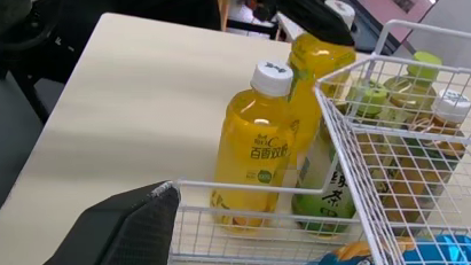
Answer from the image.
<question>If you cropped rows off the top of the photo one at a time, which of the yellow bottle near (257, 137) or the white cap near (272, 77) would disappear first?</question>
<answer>The white cap</answer>
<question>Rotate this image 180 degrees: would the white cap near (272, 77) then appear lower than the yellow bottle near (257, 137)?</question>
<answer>Yes</answer>
